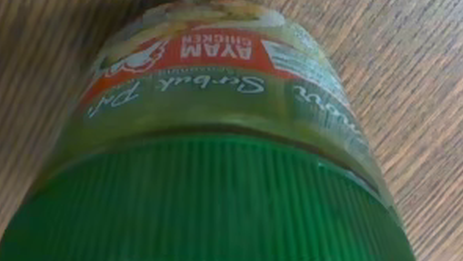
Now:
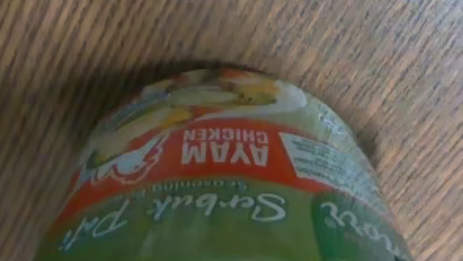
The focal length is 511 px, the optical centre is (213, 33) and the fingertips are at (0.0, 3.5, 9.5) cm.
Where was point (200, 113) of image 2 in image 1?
[195, 25]
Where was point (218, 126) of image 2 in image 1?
[211, 33]
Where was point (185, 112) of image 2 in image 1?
[183, 24]
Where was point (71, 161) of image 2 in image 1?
[80, 76]
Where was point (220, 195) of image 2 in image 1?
[213, 76]
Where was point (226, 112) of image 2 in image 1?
[217, 24]
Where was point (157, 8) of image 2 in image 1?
out of view
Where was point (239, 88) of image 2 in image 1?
[227, 9]
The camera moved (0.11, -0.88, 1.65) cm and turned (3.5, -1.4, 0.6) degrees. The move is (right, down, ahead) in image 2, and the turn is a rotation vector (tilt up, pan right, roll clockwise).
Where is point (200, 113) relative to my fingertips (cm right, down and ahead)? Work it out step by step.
In image 1: (195, 25)
Lens distortion: small
With the camera's turn undone = (195, 25) rotated by (-3.5, 1.4, -0.6) degrees = (208, 56)
Disparity in y = 56 - 113 = -57 px
Pixels from centre = 56 - 33 = 23 px
Depth = (focal length * move down - pixels from centre * move ahead) / disparity = (511 * (-0.88) - 23 * 1.65) / (-57) = (-449.68 - 37.95) / (-57) = -487.63 / (-57) = 8.6 cm
Right of the camera = (x - centre x) * depth / focal length = (200 - 213) * 8.6 / 511 = -0.2 cm
Down from the camera = (y - centre y) * depth / focal length = (113 - 33) * 8.6 / 511 = 1.3 cm
Offset = (right, down, depth) - fingertips = (-0.2, 1.3, 8.6) - (0.0, 3.5, 9.5) = (-0.2, -2.2, -0.9) cm
Between the fingers? no
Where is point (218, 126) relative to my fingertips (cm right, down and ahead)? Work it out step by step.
In image 1: (211, 33)
Lens distortion: small
With the camera's turn undone = (211, 33) rotated by (-3.5, 1.4, -0.6) degrees = (224, 64)
Disparity in y = 64 - 126 = -62 px
Pixels from centre = 64 - 33 = 31 px
Depth = (focal length * move down - pixels from centre * move ahead) / disparity = (511 * (-0.88) - 31 * 1.65) / (-62) = (-449.68 - 51.15) / (-62) = -500.83 / (-62) = 8.1 cm
Right of the camera = (x - centre x) * depth / focal length = (218 - 213) * 8.1 / 511 = 0.1 cm
Down from the camera = (y - centre y) * depth / focal length = (126 - 33) * 8.1 / 511 = 1.5 cm
Offset = (right, down, depth) - fingertips = (0.1, 1.5, 8.1) - (0.0, 3.5, 9.5) = (0.1, -2.0, -1.4) cm
Between the fingers? no
